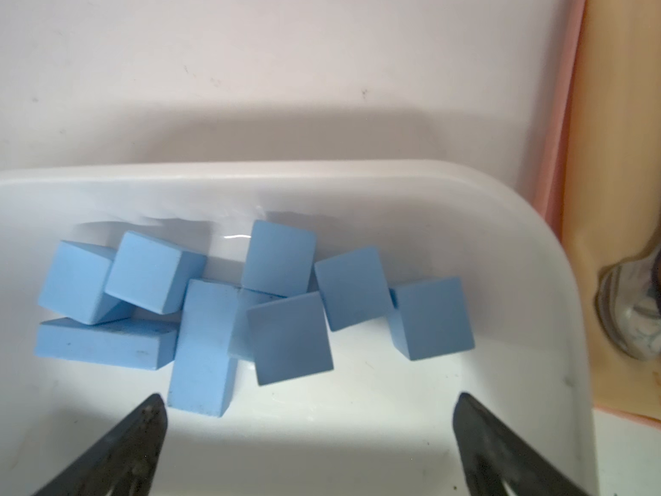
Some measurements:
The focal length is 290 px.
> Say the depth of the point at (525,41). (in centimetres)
approx. 17.8 cm
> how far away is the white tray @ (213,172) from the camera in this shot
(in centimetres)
approx. 10.5 cm
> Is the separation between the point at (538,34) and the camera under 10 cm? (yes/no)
no
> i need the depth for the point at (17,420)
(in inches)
approx. 5.8 in
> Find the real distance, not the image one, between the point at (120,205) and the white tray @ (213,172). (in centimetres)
approx. 6.1 cm
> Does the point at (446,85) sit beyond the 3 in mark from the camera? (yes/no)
yes
